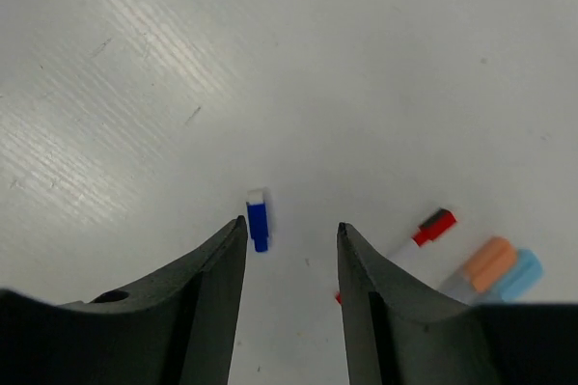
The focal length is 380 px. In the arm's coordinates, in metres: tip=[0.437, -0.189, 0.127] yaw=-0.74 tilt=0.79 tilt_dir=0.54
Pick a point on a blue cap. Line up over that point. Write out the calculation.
Blue cap: at (526, 273)
Spot straight below the gripper: (255, 190)
Error right in the image ≈ 0.211 m
Error up in the image ≈ -0.070 m
Image right, in the arm's axes = (cos(yaw), sin(yaw)) = (cos(-0.74), sin(-0.74)) = (0.738, -0.674)
Image up, in the arm's axes = (-sin(yaw), cos(yaw)) = (0.674, 0.738)
Move = error right · image right + error up · image up = 0.211 · (0.738, -0.674) + (-0.070) · (0.674, 0.738) = (0.109, -0.194) m
Target = tip + move = (0.437, -0.189) + (0.109, -0.194) = (0.546, -0.383) m
Distance to move = √(0.109² + (-0.194)²) = 0.223 m
Lined up already (within 0.02 m)? 0.223 ≥ 0.02, so no
